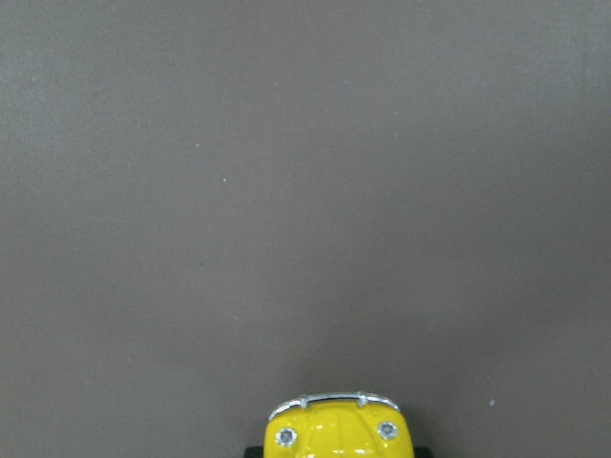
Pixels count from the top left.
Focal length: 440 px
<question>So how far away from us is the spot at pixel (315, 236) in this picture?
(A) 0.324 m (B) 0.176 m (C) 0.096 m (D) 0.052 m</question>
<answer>B</answer>
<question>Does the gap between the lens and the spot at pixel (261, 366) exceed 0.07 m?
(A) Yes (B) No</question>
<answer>A</answer>
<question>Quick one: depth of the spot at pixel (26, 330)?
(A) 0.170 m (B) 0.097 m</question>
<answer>A</answer>
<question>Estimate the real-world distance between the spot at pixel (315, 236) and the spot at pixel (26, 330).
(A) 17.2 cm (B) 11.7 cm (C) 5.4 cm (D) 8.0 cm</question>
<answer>B</answer>
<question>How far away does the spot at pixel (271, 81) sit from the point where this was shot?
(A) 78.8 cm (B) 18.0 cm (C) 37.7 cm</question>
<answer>B</answer>
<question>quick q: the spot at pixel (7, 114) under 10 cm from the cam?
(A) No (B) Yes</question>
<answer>A</answer>
